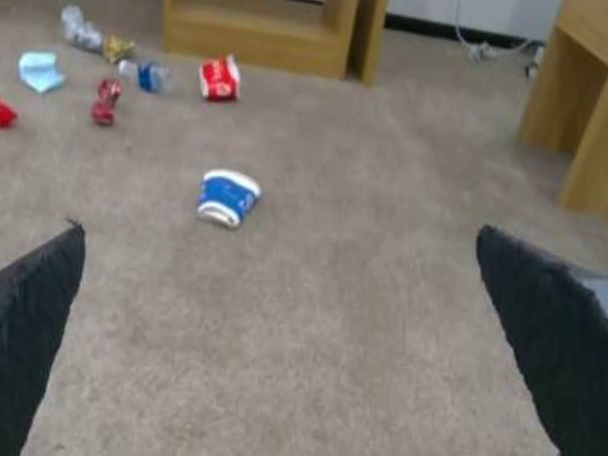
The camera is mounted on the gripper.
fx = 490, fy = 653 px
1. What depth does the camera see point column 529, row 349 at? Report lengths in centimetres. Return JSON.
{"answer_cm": 11.3}
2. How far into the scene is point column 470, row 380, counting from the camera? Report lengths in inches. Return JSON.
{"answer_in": 29.5}
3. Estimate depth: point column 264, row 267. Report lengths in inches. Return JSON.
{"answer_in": 32.6}
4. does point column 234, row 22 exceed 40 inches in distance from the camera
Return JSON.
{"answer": true}
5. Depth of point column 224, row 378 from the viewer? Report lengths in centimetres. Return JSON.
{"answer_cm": 64.1}
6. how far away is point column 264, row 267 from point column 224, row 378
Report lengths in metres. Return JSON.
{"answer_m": 0.217}
